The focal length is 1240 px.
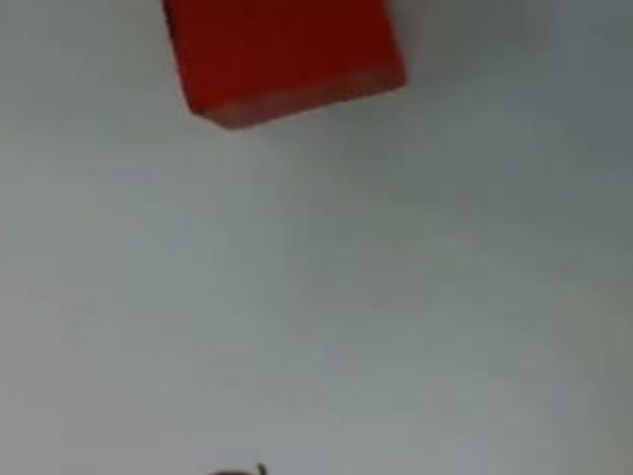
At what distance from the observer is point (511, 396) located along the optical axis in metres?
0.315

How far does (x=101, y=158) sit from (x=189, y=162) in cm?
2.4

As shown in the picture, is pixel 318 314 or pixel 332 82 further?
pixel 318 314

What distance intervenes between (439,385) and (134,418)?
79 mm

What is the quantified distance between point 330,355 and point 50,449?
7.7 cm

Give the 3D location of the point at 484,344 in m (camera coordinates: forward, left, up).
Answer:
(0.316, -0.043, -0.027)

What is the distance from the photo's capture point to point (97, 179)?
0.329 m

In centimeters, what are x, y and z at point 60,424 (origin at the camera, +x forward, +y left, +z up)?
(32.7, 6.7, -4.9)

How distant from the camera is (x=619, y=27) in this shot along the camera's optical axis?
315 millimetres

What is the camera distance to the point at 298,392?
1.053 feet

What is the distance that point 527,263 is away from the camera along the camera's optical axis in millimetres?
316

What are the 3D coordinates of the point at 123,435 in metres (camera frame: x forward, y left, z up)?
(0.325, 0.050, -0.051)

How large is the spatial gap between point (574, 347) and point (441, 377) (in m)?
0.034

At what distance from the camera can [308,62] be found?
275 millimetres

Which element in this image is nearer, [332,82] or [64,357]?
[332,82]

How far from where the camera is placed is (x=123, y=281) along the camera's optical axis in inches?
12.87

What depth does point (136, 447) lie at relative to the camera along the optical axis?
0.325 metres

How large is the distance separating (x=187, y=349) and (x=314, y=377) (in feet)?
0.111

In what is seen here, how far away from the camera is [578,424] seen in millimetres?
313

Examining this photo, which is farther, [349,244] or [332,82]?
[349,244]

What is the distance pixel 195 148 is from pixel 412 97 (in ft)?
0.191
